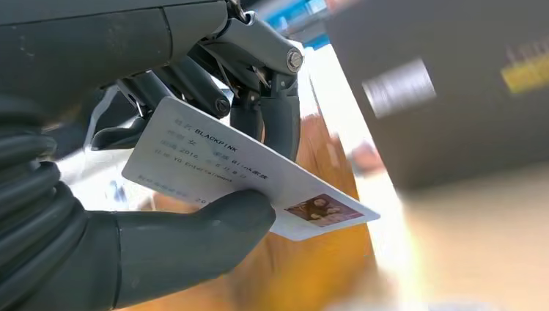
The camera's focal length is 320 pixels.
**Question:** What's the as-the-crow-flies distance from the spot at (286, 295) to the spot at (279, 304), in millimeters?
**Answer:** 7

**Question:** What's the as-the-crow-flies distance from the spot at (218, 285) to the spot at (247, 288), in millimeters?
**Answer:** 15

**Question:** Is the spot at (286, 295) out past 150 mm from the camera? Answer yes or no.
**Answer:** Yes

